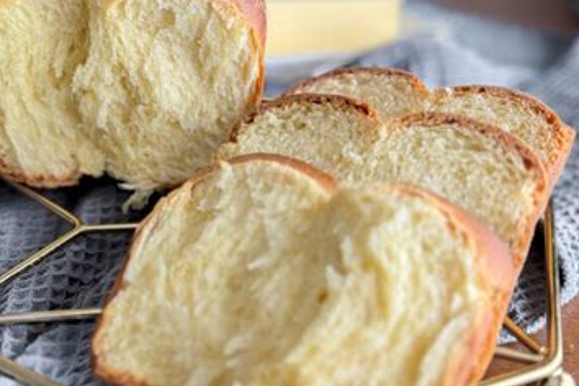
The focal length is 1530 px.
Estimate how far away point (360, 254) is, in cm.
43.8
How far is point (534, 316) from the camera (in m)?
0.522
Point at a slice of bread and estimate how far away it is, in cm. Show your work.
Pixel: (309, 309)
Edge pixels: (116, 283), (496, 336)
Apparent size = sqrt((496 - 116)^2 + (336 - 283)^2) = 384 px
Actual size: about 11.0 cm
Depth = focal length * actual size / apparent size = 1530 * 11.0 / 384 = 43.8 cm
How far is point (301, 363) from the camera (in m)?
0.424
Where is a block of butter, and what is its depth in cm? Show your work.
Pixel: (329, 15)
Edge pixels: (269, 18), (399, 13)
Apparent size = sqrt((399 - 269)^2 + (18 - 13)^2) = 130 px
Actual size: about 6.4 cm
Depth = focal length * actual size / apparent size = 1530 * 6.4 / 130 = 75.3 cm
